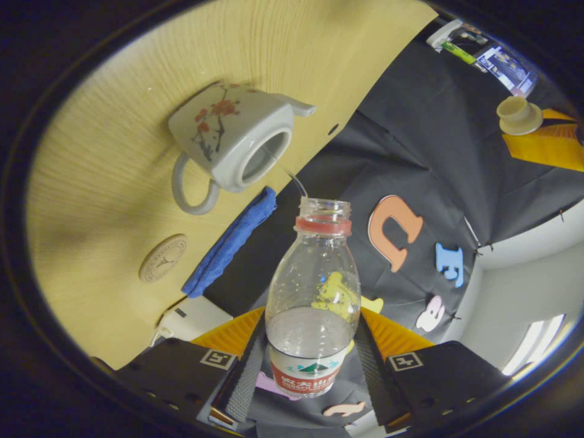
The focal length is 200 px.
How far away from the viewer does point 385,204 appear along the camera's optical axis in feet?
2.62

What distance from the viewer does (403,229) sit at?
80.5 cm

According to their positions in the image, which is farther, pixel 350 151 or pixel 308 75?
pixel 350 151

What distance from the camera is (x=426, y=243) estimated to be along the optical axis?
824 millimetres

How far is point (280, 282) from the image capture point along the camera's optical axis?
11.4 centimetres

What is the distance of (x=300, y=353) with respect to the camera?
0.10 meters

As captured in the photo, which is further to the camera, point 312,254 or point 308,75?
point 308,75

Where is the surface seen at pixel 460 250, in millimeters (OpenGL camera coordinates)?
(1069, -230, -896)

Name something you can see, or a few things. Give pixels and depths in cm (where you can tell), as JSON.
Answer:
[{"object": "coaster", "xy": [162, 258]}, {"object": "lid", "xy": [517, 115]}, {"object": "bottle", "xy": [314, 298], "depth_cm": 10.1}, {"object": "open teapot", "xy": [228, 143], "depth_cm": 10.6}, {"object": "blue cloth", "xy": [228, 243]}, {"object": "worktop", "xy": [125, 110]}]

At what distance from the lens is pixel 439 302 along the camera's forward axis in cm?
77.5

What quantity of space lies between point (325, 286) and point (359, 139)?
95.8 cm

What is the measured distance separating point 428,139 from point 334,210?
89.4 centimetres

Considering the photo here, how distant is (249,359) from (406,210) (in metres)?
0.95

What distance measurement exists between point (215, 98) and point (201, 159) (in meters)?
0.06

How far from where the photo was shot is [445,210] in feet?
2.96

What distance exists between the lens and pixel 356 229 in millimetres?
746

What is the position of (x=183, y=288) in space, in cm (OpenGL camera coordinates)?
(-30.2, -20.9, -44.3)

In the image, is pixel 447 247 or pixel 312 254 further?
pixel 447 247
